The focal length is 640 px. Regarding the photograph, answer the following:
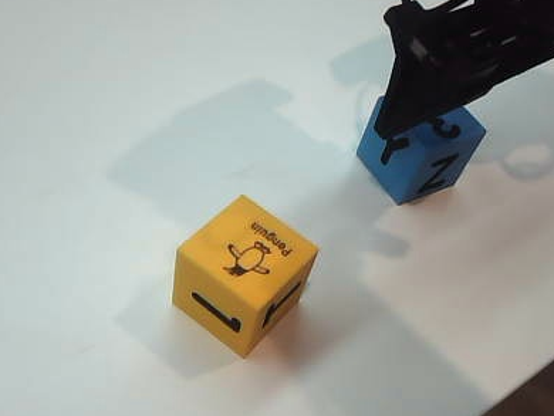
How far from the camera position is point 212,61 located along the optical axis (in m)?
0.476

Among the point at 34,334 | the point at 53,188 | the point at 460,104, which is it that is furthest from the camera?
the point at 53,188

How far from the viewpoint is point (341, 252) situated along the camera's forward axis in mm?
385

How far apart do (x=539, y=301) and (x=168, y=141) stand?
0.251 meters

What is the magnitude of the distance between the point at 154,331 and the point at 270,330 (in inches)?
2.39

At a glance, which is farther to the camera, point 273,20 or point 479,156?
point 273,20

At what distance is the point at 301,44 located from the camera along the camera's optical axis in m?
0.509

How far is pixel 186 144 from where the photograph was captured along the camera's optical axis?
0.418 m

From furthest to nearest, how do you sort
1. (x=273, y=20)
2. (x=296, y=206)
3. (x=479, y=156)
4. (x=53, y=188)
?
(x=273, y=20), (x=479, y=156), (x=296, y=206), (x=53, y=188)

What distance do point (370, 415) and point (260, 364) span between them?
0.201 feet

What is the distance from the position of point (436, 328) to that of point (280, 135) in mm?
166

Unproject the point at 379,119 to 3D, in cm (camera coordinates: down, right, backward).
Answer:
(-5.1, 6.0, -37.9)

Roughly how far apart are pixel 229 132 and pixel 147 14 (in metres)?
0.132

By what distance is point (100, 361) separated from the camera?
0.312 metres

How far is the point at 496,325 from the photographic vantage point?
0.372m

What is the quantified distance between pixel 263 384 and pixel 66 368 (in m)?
0.096

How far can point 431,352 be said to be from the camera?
35.1 cm

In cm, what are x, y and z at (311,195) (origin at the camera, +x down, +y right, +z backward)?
(-0.8, 2.2, -41.0)

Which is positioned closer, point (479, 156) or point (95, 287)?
point (95, 287)

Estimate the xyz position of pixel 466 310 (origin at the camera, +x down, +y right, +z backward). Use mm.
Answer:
(60, 111, -375)

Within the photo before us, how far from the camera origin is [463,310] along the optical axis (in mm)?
374

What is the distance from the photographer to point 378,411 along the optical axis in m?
0.322

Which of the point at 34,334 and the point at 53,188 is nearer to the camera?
the point at 34,334
